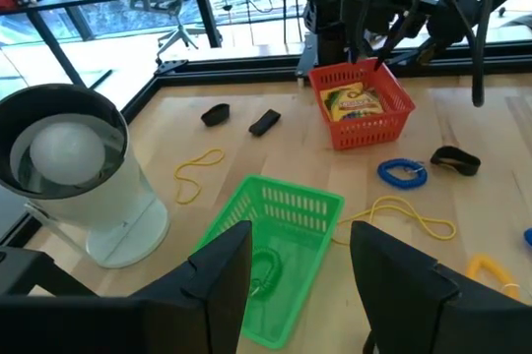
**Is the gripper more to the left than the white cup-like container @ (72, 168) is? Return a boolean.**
false

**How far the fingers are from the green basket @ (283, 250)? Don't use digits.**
twenty-four centimetres

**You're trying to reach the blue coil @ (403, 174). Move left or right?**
right

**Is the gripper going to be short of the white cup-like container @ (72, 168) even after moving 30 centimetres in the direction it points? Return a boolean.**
false

